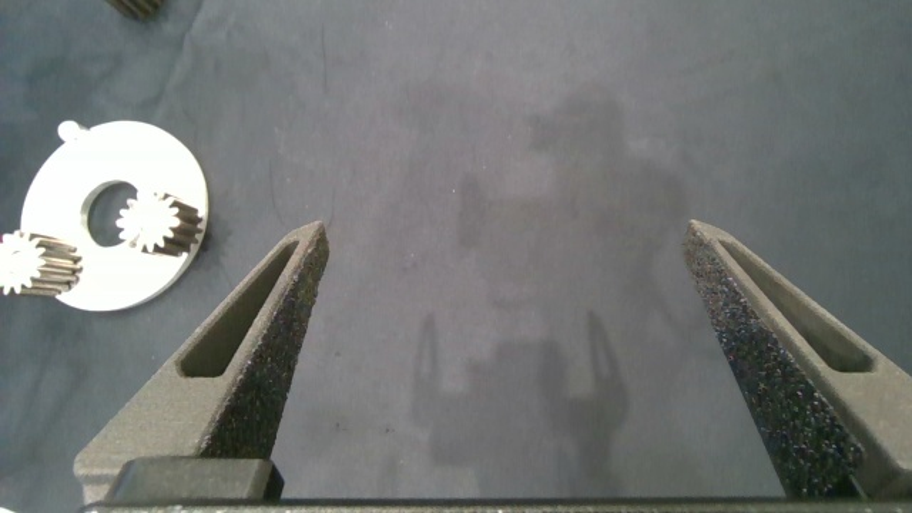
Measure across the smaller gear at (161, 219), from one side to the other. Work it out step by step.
Real span: about 3.8 cm
Edge pixels: (149, 252), (170, 196)
Span in pixels = sqrt((170 - 149)^2 + (252 - 196)^2) = 60 px
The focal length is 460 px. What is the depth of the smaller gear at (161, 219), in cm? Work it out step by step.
Depth = focal length * real span / span in pixels = 460 * 3.8 / 60 = 29.1 cm
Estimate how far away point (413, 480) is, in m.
0.29
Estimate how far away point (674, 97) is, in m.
0.31
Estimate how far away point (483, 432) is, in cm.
28.7
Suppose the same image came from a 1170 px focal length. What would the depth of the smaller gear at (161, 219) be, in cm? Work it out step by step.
Depth = focal length * real span / span in pixels = 1170 * 3.8 / 60 = 74.1 cm
